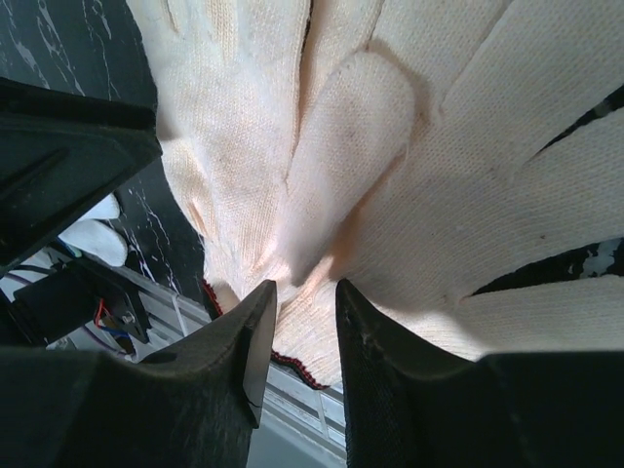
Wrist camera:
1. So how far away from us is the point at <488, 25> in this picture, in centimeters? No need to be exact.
9 centimeters
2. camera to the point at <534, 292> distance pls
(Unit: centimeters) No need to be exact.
12 centimeters
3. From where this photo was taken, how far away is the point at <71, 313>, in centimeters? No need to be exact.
38 centimeters
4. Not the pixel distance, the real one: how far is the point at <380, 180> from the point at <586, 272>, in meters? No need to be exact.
0.07 meters
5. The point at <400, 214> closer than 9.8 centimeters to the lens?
no
